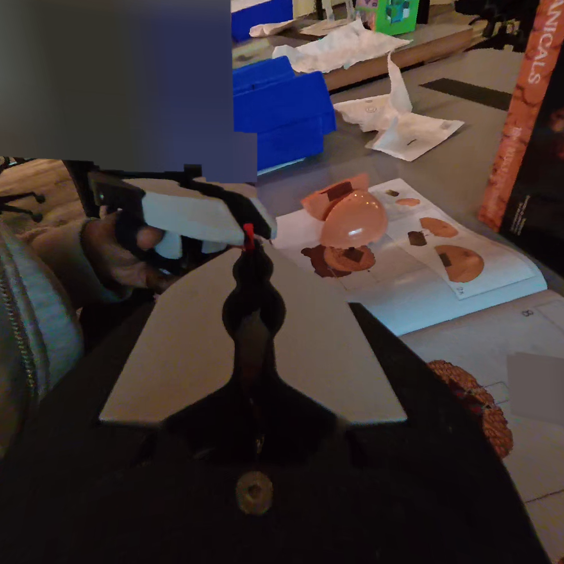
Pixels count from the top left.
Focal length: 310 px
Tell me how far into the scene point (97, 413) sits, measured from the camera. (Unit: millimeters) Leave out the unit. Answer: 62
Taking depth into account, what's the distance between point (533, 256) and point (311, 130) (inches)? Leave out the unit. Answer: 11.3
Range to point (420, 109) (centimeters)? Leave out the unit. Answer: 50.8
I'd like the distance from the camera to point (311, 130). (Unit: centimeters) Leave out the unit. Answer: 41.8
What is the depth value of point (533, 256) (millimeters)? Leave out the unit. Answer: 261
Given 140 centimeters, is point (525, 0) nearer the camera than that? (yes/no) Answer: no
